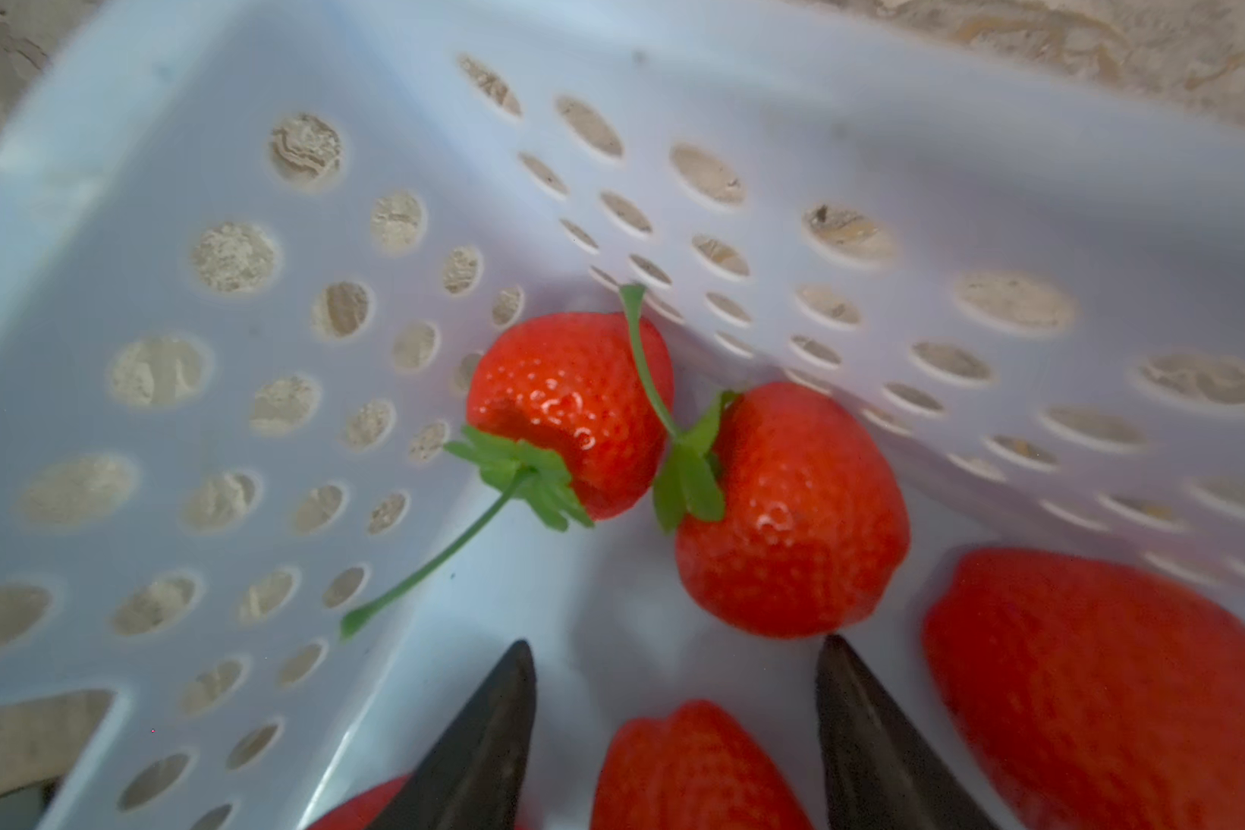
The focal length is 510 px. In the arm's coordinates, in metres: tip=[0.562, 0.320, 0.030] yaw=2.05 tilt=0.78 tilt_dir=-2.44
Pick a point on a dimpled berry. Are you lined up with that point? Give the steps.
Dimpled berry: pixel (690, 774)
Spot straight below the gripper: (688, 665)
Gap right in the image ≈ 0.004 m
Gap up in the image ≈ -0.012 m
Image right, in the arm's axes = (cos(yaw), sin(yaw)) = (cos(2.05), sin(2.05)) = (-0.461, 0.887)
Image up, in the arm's axes = (-sin(yaw), cos(yaw)) = (-0.887, -0.461)
Move = gap right × image right + gap up × image up = 0.004 × (-0.461, 0.887) + (-0.012) × (-0.887, -0.461) = (0.009, 0.009) m
Goal = tip + move = (0.562, 0.320) + (0.009, 0.009) = (0.571, 0.329) m
Distance to move = √(0.009² + 0.009²) = 0.013 m
Lined up (within 0.02 m)? 0.013 < 0.02, so yes
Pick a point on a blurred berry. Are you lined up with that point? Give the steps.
Blurred berry: pixel (1100, 678)
Spot straight below the gripper: (688, 665)
Gap right in the image ≈ 0.060 m
Gap up in the image ≈ 0.006 m, ignoring height (the point only appears below the landing spot because of the viewpoint)
Image right, in the arm's axes = (cos(yaw), sin(yaw)) = (cos(2.05), sin(2.05)) = (-0.461, 0.887)
Image up, in the arm's axes = (-sin(yaw), cos(yaw)) = (-0.887, -0.461)
Move = gap right × image right + gap up × image up = 0.060 × (-0.461, 0.887) + 0.006 × (-0.887, -0.461) = (-0.033, 0.050) m
Goal = tip + move = (0.562, 0.320) + (-0.033, 0.050) = (0.529, 0.370) m
Distance to move = √((-0.033)² + 0.050²) = 0.060 m
Lined up (within 0.02 m)? 0.060 ≥ 0.02, so no
